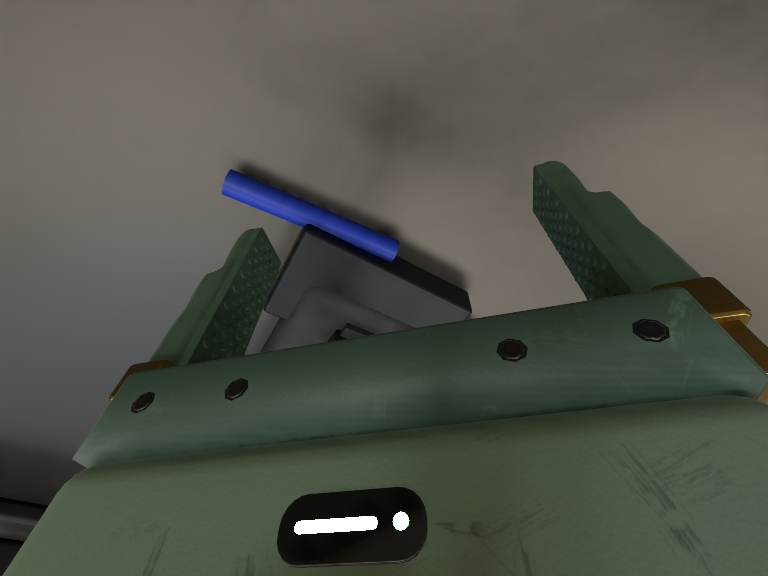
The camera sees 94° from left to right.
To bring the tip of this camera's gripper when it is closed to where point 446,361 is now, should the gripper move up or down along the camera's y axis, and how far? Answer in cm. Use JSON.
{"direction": "down", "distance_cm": 4.1}

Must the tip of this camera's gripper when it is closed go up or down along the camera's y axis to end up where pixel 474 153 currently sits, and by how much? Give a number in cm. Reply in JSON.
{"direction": "up", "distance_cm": 4.8}

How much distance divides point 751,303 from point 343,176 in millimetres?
319

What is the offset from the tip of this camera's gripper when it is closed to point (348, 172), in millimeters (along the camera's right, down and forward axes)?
(-25, -40, 64)

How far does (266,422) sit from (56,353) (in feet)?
1.288

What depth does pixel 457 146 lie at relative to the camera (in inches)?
7.98

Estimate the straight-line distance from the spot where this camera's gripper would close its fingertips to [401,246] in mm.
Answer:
97

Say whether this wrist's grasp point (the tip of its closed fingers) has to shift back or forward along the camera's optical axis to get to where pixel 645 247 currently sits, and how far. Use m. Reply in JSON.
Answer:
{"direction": "back", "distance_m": 0.064}

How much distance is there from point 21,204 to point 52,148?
0.182 ft

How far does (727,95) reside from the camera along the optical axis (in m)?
0.183

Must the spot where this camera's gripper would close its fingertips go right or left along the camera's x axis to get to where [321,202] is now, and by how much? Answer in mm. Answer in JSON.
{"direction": "left", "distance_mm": 44}

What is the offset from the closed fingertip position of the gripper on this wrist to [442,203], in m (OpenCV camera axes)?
(0.033, -0.024, 0.075)

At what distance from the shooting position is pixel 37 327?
30.8cm

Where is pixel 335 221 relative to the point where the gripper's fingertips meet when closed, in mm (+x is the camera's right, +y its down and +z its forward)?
(-34, -12, 71)

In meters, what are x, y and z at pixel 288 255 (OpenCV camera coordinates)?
(-0.063, -0.022, 0.237)

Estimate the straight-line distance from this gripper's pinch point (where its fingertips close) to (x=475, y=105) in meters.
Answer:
0.089

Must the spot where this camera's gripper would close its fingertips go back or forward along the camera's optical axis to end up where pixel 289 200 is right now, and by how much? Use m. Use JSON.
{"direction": "forward", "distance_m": 0.064}

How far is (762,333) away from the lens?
0.293 meters

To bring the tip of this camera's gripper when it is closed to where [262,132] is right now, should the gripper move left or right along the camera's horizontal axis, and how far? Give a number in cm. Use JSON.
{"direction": "left", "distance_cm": 7.2}

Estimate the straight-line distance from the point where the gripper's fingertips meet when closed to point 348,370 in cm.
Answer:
9.7
